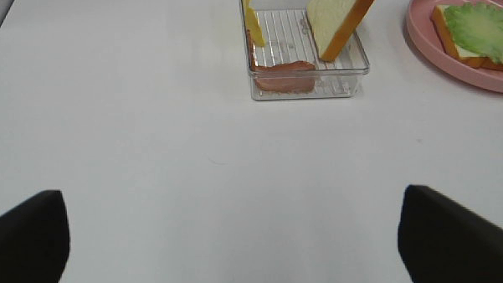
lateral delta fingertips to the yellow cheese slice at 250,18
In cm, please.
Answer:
2.8 cm to the right
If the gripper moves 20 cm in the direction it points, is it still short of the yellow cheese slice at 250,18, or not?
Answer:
yes
